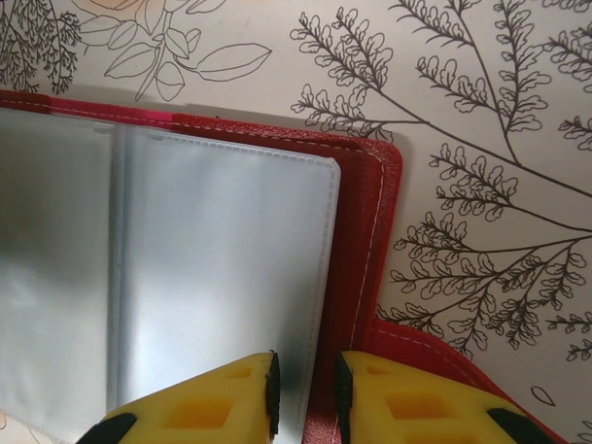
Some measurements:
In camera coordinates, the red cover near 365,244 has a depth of 0.088 meters.
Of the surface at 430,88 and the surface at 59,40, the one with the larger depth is the surface at 59,40.
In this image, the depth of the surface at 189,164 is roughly 0.092 meters.
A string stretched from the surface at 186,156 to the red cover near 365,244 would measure 0.048 meters.
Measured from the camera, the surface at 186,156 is 0.092 meters away.
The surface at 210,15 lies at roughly 0.095 meters from the camera.
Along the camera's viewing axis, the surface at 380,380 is 0.073 meters out.
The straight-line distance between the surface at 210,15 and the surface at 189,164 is 0.038 meters.
